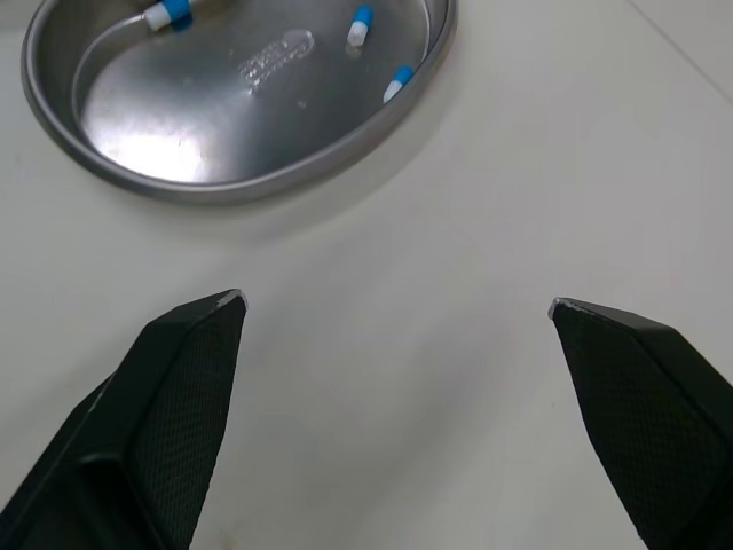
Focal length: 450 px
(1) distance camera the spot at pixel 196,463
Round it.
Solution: about 0.07 m
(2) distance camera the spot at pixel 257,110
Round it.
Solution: about 0.18 m
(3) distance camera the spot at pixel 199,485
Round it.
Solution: about 0.07 m
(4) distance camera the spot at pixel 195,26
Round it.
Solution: about 0.19 m
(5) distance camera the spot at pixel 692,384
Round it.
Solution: about 0.06 m
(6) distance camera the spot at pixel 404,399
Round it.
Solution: about 0.15 m
